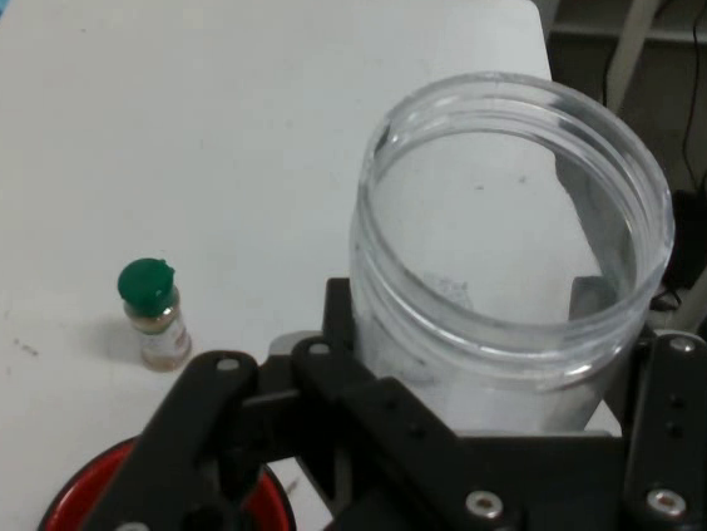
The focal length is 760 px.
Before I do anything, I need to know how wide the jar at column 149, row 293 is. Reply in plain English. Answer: The jar at column 149, row 293 is roughly 1.3 inches across.
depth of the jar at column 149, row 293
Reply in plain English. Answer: Relative to the camera, the jar at column 149, row 293 sits at a depth of 19.9 inches.
